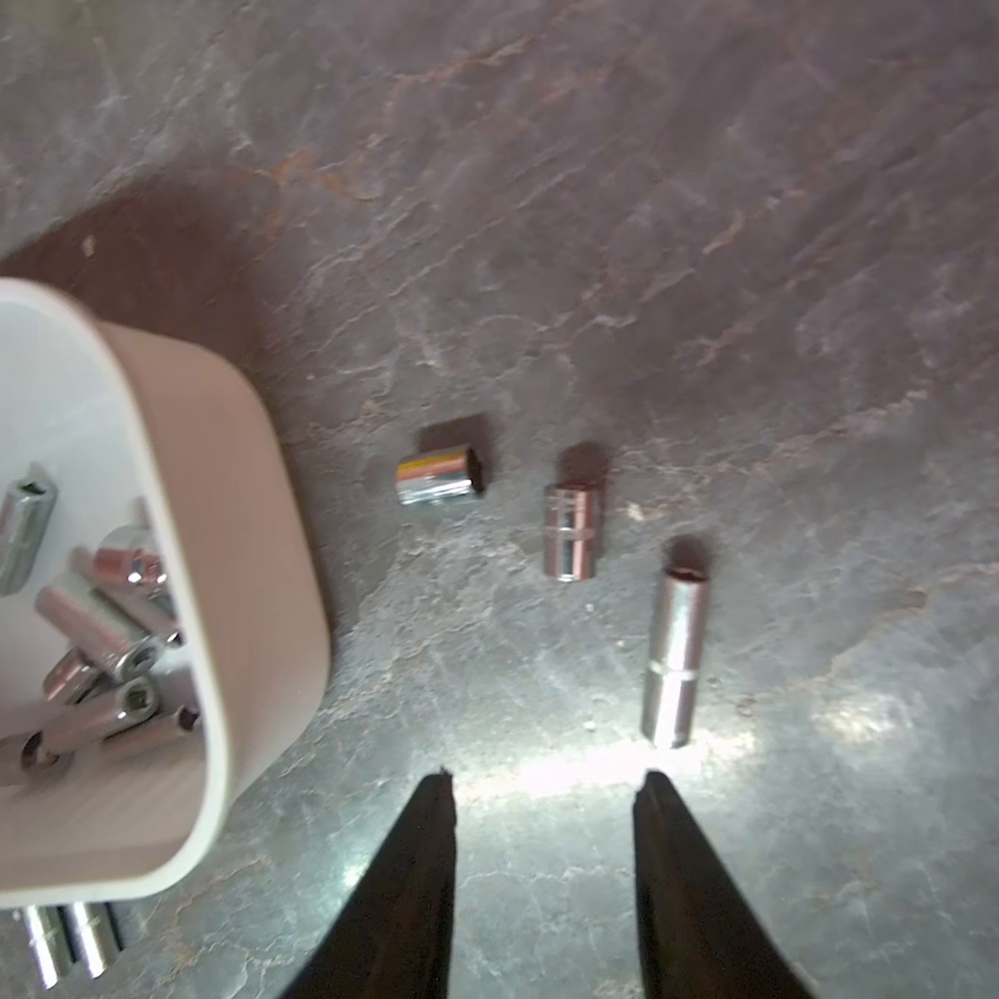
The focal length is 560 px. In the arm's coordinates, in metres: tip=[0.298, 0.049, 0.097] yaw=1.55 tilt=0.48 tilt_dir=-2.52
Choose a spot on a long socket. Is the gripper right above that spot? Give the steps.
Long socket: at (681, 598)
Going straight down, the gripper lands at: (621, 637)
Error right in the picture ~ 0.019 m
Error up in the picture ~ 0.016 m
Picture right, in the arm's axes = (cos(yaw), sin(yaw)) = (cos(1.55), sin(1.55)) = (0.021, 1.000)
Picture up, in the arm's axes = (-sin(yaw), cos(yaw)) = (-1.000, 0.021)
Move = error right * picture right + error up * picture up = 0.019 * (0.021, 1.000) + 0.016 * (-1.000, 0.021) = (-0.016, 0.019) m
Goal = tip + move = (0.298, 0.049) + (-0.016, 0.019) = (0.282, 0.068) m
Distance to move = sqrt((-0.016)**2 + 0.019**2) = 0.025 m
Lined up (within 0.02 m)? 0.025 >= 0.02, so no
